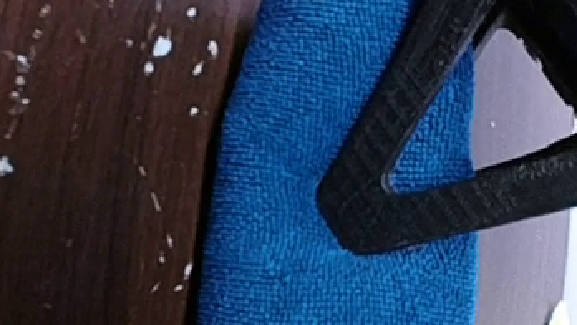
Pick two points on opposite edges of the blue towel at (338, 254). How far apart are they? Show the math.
Physical size ≈ 5.6 cm
Endpoints: (206, 243), (475, 267)
Size in pixels = √((475 − 206)² + (267 − 243)²) = 270 px
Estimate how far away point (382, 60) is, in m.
0.105
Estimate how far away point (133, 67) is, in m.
0.114
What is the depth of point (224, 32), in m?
0.135
